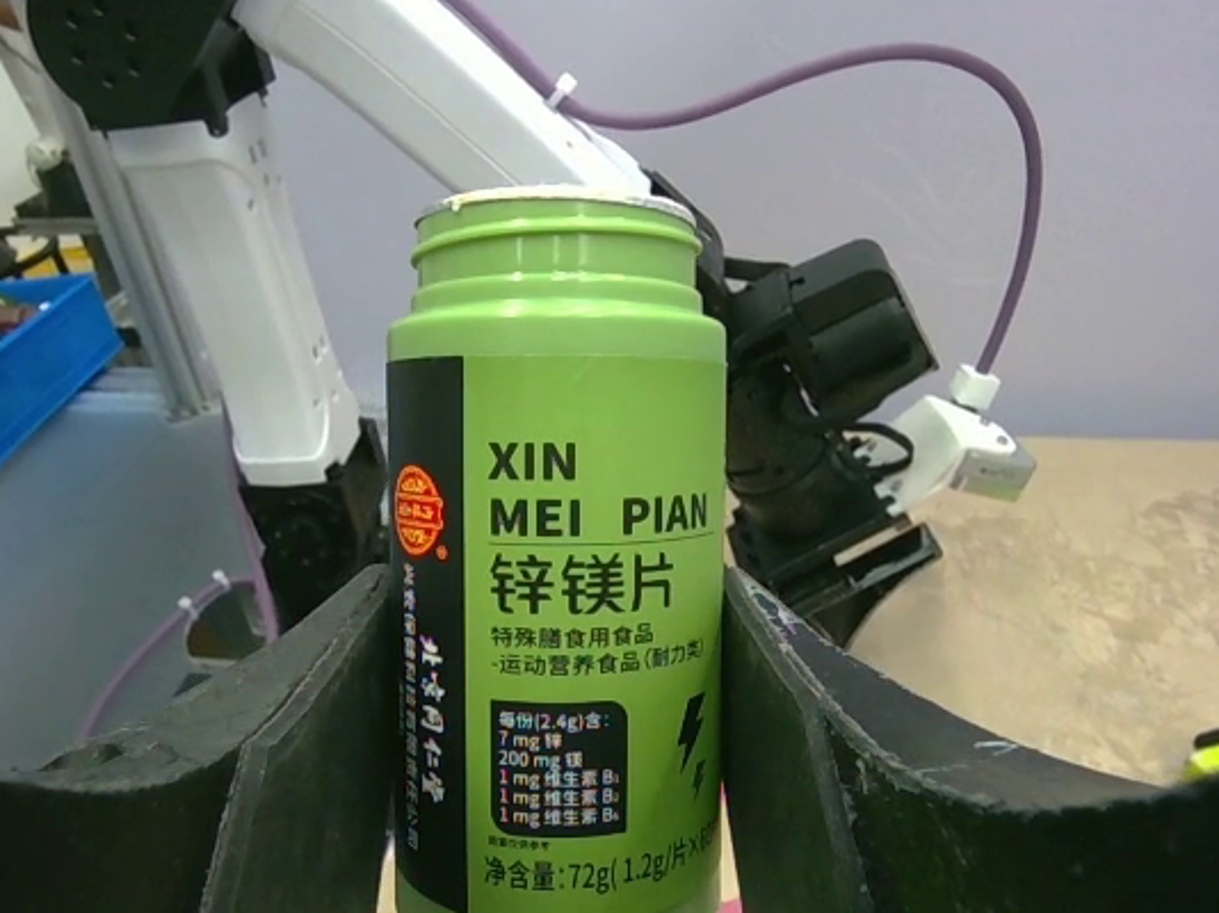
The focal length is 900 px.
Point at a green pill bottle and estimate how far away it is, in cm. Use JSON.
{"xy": [558, 361], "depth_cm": 10.8}
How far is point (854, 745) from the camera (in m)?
0.078
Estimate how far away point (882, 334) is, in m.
0.401
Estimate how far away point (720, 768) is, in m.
0.127
